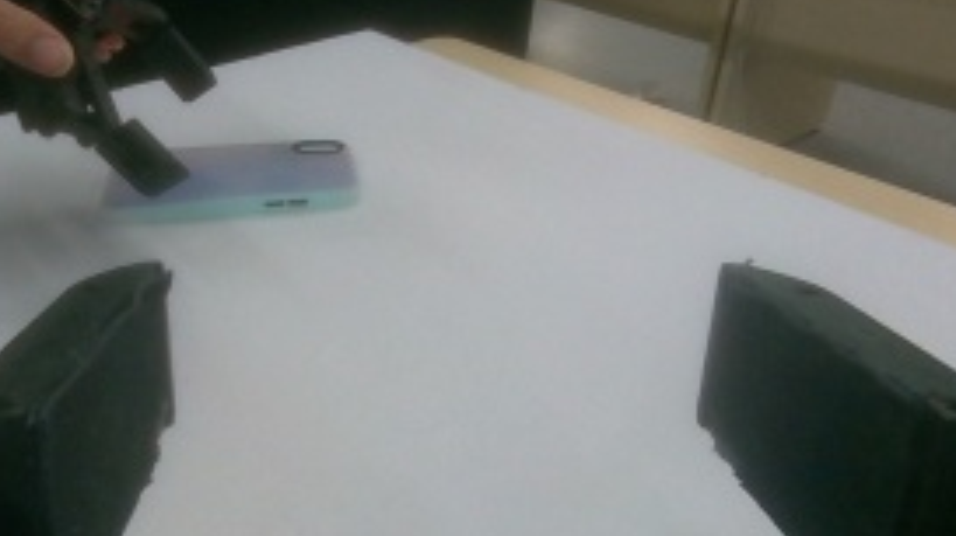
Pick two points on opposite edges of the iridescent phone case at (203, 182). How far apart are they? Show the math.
Real span ≈ 14.9 cm
Endpoints: (105, 190), (357, 171)
Apparent span = √((357 − 105)² + (190 − 171)²) = 253 px
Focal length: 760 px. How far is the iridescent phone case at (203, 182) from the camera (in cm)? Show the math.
Depth = focal length × real span / apparent span = 760 × 14.9 / 253 = 44.8 cm
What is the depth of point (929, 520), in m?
0.07
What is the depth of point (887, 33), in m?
1.43
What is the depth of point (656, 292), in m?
0.36
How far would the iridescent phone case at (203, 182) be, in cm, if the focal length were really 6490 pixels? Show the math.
Depth = focal length × real span / apparent span = 6490 × 14.9 / 253 = 382.2 cm
